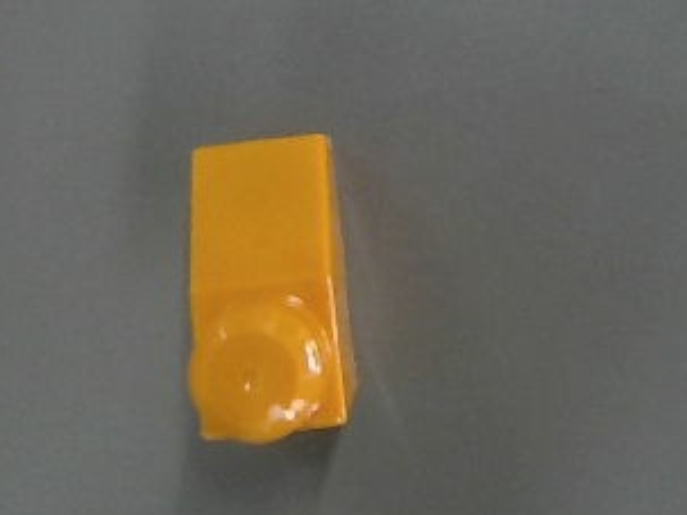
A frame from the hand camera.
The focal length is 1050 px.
width (the orange block at x=268, y=370): 3.2 centimeters
